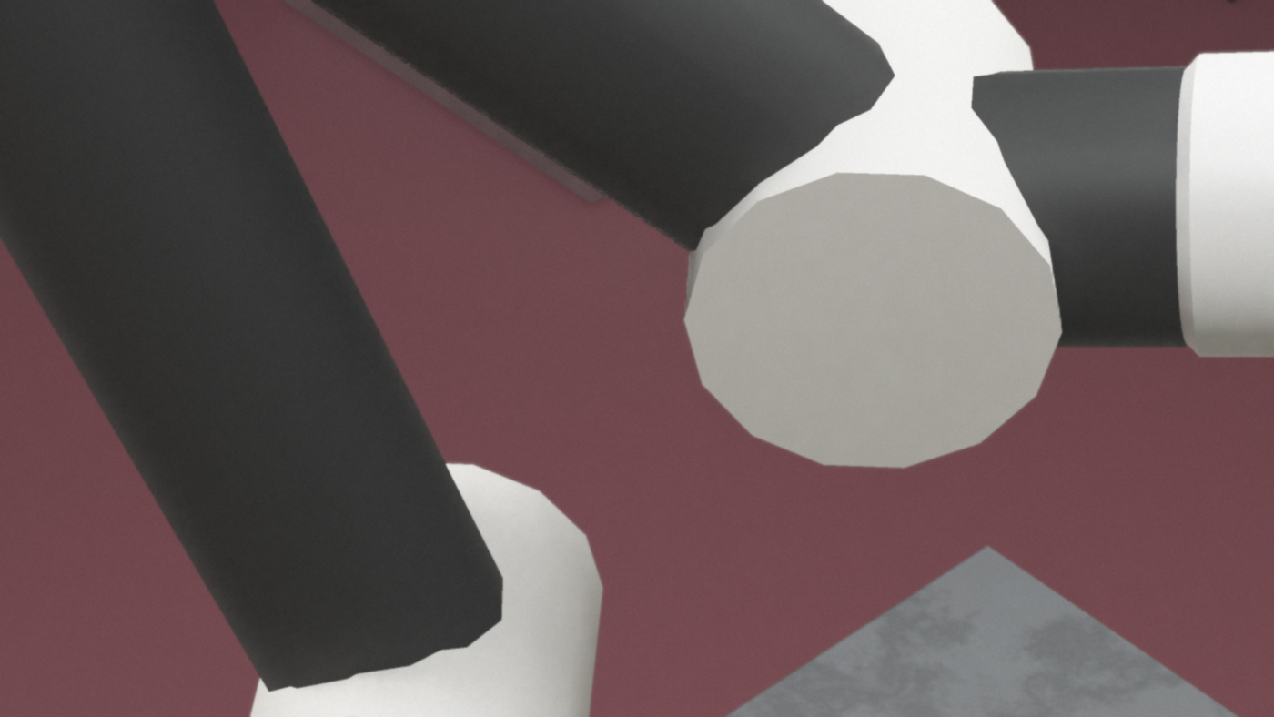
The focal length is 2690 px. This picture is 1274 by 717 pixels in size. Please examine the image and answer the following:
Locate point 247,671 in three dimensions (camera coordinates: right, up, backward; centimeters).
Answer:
(-28.0, -22.6, -193.7)

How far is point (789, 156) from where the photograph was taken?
0.560 meters

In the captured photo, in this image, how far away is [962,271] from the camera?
22.17 inches

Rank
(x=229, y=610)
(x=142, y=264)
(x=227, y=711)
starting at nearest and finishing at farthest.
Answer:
(x=142, y=264), (x=229, y=610), (x=227, y=711)

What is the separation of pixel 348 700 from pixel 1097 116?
20.6 centimetres

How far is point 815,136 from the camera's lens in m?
0.560

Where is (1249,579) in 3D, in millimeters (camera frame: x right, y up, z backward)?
(460, -166, -2018)

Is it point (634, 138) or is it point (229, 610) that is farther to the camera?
point (229, 610)

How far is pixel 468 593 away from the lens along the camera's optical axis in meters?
0.611

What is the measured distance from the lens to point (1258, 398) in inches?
86.15

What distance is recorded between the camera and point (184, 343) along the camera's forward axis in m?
0.546

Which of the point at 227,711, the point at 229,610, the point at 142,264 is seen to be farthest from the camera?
the point at 227,711

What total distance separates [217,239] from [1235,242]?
0.683 feet

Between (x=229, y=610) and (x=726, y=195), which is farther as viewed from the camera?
(x=229, y=610)

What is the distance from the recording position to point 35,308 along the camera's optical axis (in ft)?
7.476

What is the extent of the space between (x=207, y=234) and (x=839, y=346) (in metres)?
0.137

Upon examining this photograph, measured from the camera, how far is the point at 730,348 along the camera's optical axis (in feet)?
1.901

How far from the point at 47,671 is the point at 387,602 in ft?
4.606

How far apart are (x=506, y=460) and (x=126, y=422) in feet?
5.113

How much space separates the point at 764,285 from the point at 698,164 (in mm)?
31

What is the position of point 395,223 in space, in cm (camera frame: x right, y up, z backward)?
(-21.4, 12.0, -237.9)

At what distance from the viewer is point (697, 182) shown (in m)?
0.559
